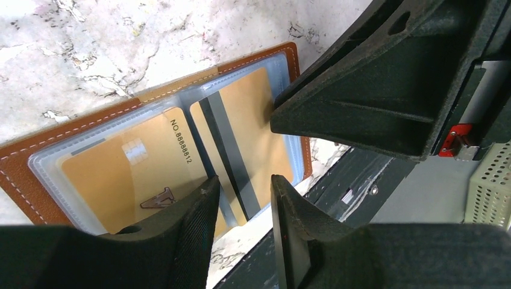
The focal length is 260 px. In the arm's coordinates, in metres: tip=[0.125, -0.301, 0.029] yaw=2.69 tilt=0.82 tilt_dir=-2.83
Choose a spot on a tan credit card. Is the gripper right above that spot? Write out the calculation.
Tan credit card: at (132, 174)
Where the gripper would land: (237, 175)
Error right in the image ~ -0.056 m
Error up in the image ~ 0.017 m
Image right, in the arm's axes = (cos(yaw), sin(yaw)) = (cos(2.69), sin(2.69)) = (-0.900, 0.436)
Image up, in the arm's axes = (-sin(yaw), cos(yaw)) = (-0.436, -0.900)
Move = error right * image right + error up * image up = -0.056 * (-0.900, 0.436) + 0.017 * (-0.436, -0.900) = (0.043, -0.040) m
Target = tip + move = (0.125, -0.301) + (0.043, -0.040) = (0.168, -0.341) m
Length of the move = sqrt(0.043**2 + (-0.040)**2) = 0.059 m
Lined up (within 0.02 m)? 0.059 >= 0.02, so no
